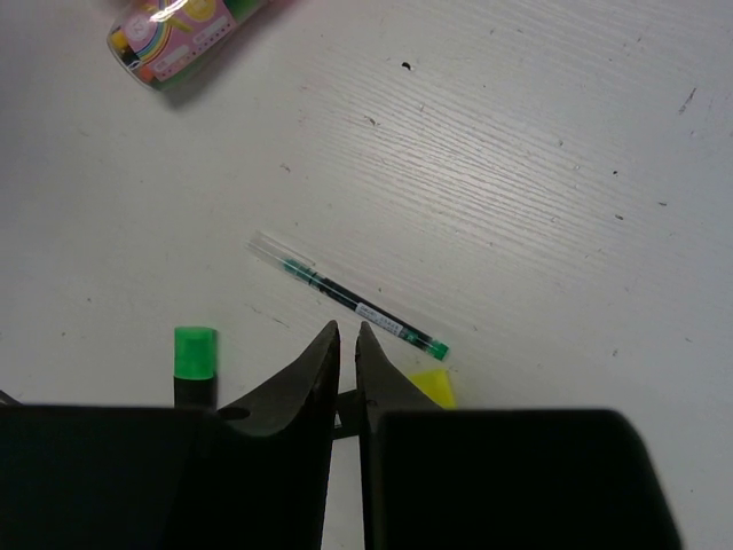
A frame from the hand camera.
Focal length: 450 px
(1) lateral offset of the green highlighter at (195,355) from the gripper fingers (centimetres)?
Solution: left by 10.4
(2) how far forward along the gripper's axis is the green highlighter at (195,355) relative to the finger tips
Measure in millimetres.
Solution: 62
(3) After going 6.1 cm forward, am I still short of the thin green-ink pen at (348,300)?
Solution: Yep
